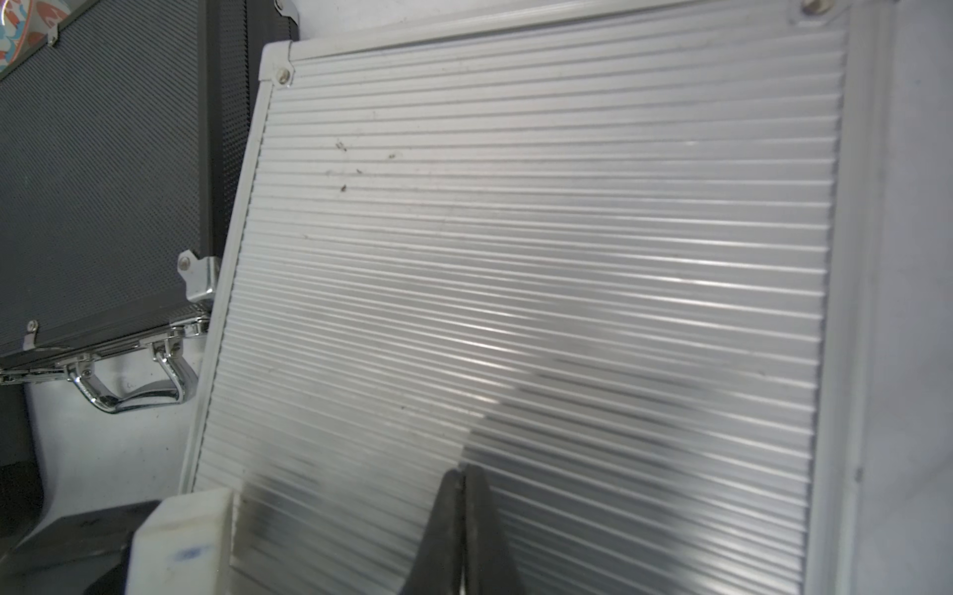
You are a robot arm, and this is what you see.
Question: how far the small silver case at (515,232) from gripper fingers
Answer: It measures 7.1 centimetres.

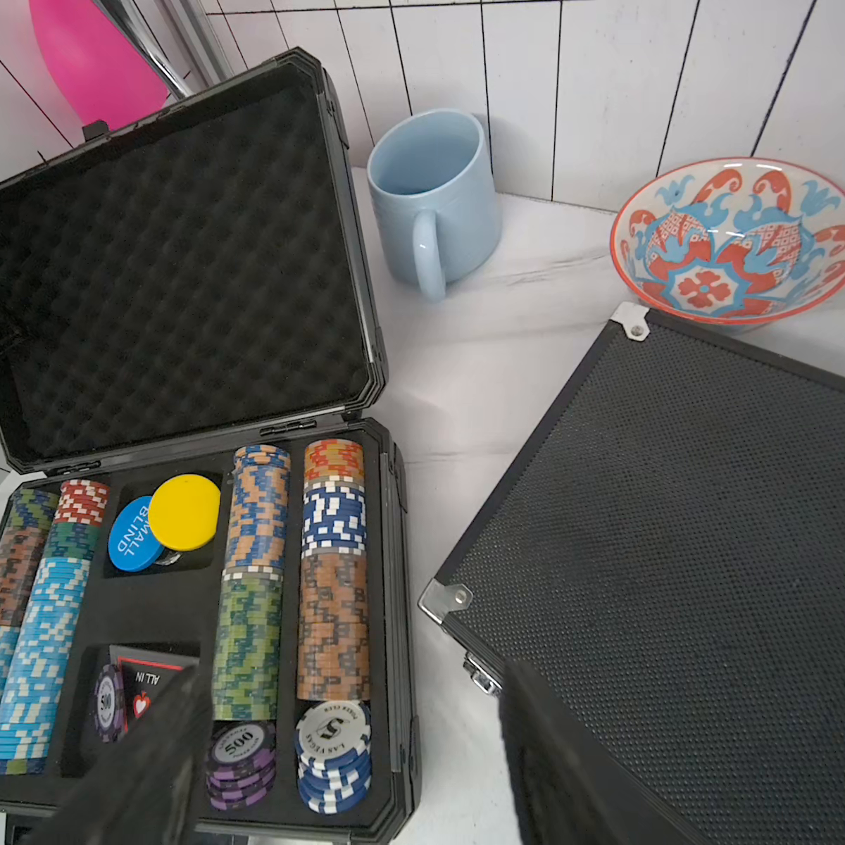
Question: how far the patterned bowl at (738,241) from gripper fingers
Answer: It measures 37.5 centimetres.

